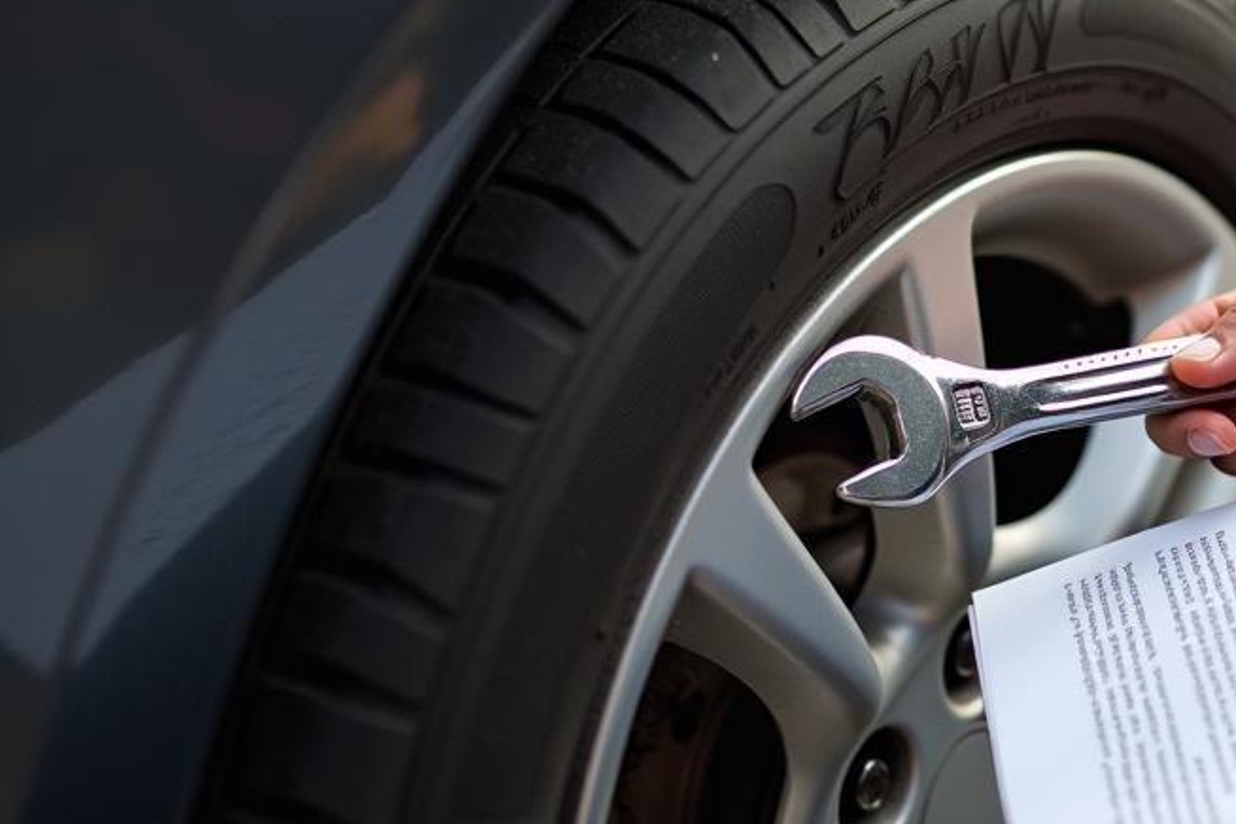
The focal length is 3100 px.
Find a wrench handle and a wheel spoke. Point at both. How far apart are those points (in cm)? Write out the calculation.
Wrench handle: at (1119, 386), depth: about 106.3 cm
Wheel spoke: at (964, 505), depth: about 111.6 cm
Difference in the image plane: about 6.8 cm
Depth difference = 111.6 - 106.3 = 5.3 cm
Straight-line distance = sqrt(difference in the image plane^2 + depth difference^2) = sqrt(6.8^2 + 5.3^2) = 8.6 cm
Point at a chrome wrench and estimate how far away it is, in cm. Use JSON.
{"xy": [991, 405], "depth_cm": 104.0}
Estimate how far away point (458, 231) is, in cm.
94.5
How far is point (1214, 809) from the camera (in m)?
0.94
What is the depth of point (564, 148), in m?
0.96
